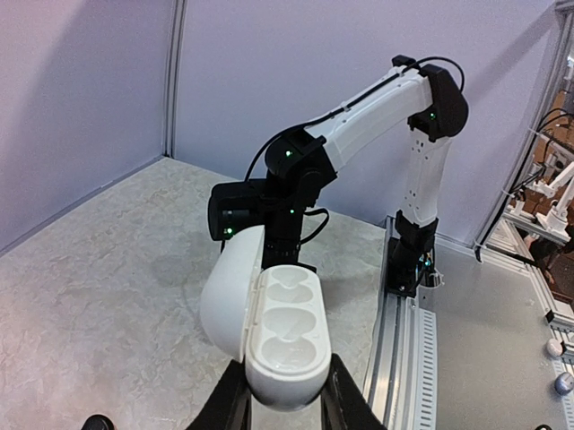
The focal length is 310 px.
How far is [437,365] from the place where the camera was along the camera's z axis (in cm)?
43.8

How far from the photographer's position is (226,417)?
0.195 feet

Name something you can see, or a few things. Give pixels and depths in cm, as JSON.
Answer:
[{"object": "lid", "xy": [229, 291], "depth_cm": 7.9}, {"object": "charging case", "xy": [285, 345], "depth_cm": 7.8}]

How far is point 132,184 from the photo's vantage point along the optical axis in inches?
29.31

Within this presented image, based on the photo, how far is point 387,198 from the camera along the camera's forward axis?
81.8 cm

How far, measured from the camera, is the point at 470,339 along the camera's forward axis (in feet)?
1.616

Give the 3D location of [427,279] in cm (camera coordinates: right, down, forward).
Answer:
(32.4, 15.5, 63.2)

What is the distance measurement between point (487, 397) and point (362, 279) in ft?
1.134

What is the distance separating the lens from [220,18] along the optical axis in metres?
0.732

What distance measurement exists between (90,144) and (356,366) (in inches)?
29.95

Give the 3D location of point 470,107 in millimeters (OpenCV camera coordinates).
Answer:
(460, -256, 632)

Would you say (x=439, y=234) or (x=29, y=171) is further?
(x=439, y=234)

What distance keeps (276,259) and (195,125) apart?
662mm

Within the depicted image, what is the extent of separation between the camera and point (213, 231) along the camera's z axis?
0.368 m

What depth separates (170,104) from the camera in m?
0.895

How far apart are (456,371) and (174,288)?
0.522 meters

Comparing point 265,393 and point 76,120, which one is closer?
point 265,393

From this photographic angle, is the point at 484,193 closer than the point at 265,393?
No
